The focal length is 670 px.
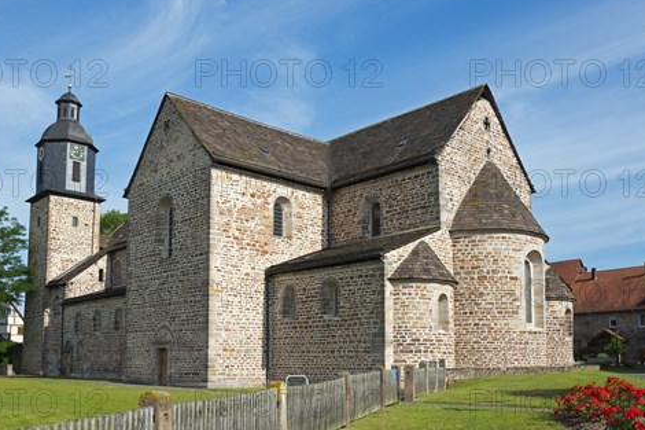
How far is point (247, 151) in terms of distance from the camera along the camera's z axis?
3008cm

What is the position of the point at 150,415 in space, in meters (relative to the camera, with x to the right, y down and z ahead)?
(-2.16, 2.51, 8.35)

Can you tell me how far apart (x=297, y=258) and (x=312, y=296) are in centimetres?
355

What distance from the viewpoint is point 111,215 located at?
67164 millimetres

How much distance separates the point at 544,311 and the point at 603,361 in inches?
1053

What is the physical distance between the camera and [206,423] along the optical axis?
9506 mm

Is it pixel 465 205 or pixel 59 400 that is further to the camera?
pixel 465 205

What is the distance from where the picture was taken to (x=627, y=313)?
175 feet

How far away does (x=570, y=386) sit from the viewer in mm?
21383

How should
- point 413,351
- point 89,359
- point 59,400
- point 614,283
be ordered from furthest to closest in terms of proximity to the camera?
point 614,283 → point 89,359 → point 413,351 → point 59,400

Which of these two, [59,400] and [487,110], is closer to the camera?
[59,400]

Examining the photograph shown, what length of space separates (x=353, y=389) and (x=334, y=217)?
1774 centimetres

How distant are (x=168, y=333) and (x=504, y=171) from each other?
17133 millimetres

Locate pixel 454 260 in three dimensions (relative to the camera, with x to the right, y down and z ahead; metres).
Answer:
(5.39, 1.84, 27.04)

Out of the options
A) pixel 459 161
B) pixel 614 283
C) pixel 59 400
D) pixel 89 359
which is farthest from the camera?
pixel 614 283

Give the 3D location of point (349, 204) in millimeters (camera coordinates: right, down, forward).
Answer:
(1271, -520, 31573)

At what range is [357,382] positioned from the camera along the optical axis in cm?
1538

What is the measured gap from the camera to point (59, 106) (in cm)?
5044

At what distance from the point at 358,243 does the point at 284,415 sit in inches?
728

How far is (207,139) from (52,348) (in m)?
23.9

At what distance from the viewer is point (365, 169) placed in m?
31.1

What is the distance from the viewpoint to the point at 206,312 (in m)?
27.1
